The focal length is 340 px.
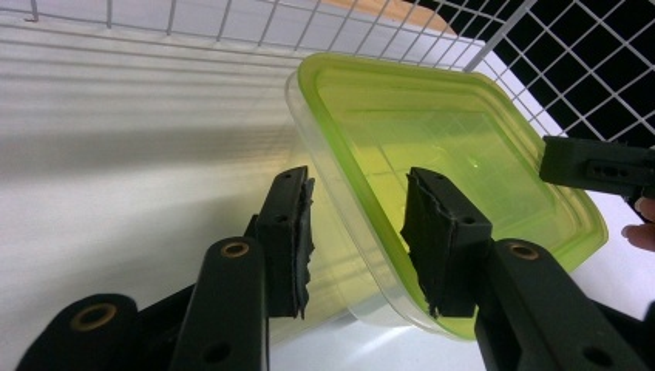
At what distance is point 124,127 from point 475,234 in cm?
13.0

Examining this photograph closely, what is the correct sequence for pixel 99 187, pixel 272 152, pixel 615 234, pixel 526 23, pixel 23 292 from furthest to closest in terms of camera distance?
pixel 526 23, pixel 615 234, pixel 272 152, pixel 99 187, pixel 23 292

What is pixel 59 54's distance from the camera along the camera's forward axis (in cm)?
13.5

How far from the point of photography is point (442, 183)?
0.093 meters

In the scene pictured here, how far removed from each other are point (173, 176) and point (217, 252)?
0.072m

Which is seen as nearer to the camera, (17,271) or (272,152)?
(17,271)

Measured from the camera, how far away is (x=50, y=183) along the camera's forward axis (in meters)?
0.108

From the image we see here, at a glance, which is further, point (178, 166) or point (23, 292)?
point (178, 166)

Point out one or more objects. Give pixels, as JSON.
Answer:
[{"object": "container", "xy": [431, 155]}]

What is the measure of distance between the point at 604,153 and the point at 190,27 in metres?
0.226

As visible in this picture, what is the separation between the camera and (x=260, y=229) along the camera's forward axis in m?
0.076

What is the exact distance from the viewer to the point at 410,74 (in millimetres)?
169

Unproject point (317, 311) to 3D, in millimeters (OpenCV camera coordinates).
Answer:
(-4, 50, 134)

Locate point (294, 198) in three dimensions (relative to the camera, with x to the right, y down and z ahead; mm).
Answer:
(-9, 3, 87)

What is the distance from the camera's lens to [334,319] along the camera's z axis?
0.464 ft

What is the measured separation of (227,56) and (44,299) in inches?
5.48

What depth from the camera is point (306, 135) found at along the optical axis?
11.0 centimetres

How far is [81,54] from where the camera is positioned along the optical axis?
140 millimetres
